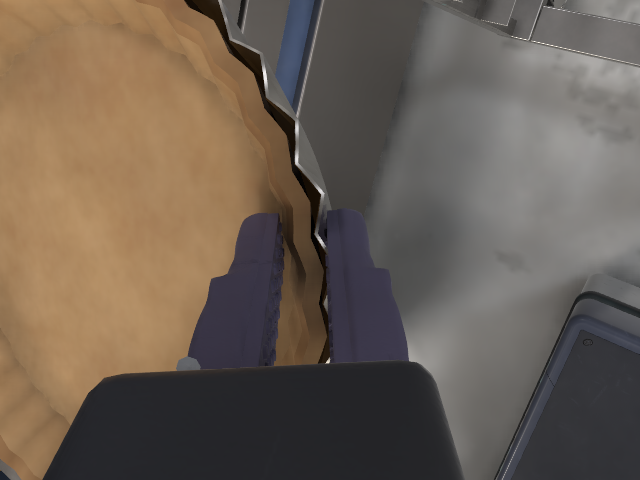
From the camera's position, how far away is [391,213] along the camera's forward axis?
1.12m

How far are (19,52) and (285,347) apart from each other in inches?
5.88

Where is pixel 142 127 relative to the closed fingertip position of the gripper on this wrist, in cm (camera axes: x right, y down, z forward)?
(-5.6, -3.7, 2.3)

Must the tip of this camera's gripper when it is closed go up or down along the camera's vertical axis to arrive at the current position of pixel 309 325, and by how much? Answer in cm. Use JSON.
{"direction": "down", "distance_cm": 2.4}

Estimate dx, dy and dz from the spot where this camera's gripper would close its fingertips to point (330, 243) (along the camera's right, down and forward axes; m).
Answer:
(0.007, 0.002, -0.024)

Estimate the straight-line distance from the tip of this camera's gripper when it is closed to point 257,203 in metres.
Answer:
0.02

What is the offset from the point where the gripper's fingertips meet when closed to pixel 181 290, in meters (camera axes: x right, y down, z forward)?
(-0.045, 0.019, 0.031)

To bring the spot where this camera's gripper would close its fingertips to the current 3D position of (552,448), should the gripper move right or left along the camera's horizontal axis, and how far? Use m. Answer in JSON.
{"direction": "right", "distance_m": 0.326}

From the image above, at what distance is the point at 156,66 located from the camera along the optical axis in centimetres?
18.3

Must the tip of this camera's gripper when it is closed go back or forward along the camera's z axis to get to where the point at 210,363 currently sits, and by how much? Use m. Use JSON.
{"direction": "back", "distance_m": 0.067}

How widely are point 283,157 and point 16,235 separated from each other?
0.15 metres

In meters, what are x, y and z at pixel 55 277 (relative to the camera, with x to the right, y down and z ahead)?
(-0.109, 0.015, 0.229)

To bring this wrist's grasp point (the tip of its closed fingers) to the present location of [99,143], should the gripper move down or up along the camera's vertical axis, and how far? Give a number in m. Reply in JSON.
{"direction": "up", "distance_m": 0.034}

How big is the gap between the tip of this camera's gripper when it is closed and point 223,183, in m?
0.03

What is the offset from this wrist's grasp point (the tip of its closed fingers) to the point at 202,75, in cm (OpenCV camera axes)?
(-3.2, -5.1, 0.6)

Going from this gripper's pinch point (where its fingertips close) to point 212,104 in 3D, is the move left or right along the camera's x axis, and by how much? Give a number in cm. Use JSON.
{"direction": "left", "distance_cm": 2.9}

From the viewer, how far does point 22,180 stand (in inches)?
8.87

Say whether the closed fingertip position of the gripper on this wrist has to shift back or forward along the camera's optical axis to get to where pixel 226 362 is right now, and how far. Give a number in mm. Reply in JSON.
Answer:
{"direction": "back", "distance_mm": 67}

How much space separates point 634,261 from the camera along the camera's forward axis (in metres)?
0.91

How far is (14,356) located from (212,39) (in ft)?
0.61
